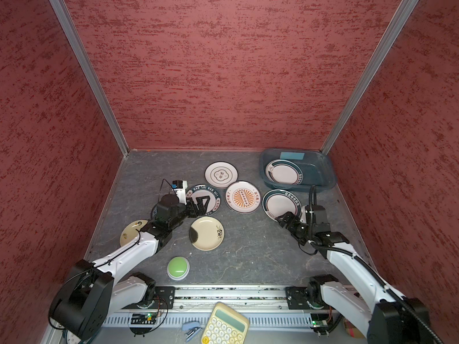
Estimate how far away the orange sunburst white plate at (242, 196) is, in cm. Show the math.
Real span ~ 17.8 cm
Edge pixels: (225, 196), (260, 196)
Span in the image = 260 - 225 = 35 px
Focal length ~ 210 px
Distance = focal length * real span / span in the image = 210 * 17.8 / 35 = 106.8 cm
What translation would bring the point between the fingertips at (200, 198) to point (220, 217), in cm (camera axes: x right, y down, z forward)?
8.6, 10.7, 11.8
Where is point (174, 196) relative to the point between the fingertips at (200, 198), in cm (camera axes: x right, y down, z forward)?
-7.2, -2.7, -17.2
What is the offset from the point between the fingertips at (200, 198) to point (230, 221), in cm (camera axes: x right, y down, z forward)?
12.9, 12.3, 10.7
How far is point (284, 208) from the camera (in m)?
1.00
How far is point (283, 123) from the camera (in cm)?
113.0
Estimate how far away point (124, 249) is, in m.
0.52
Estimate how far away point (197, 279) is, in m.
0.80
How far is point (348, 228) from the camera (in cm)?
98.9
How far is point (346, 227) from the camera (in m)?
0.96
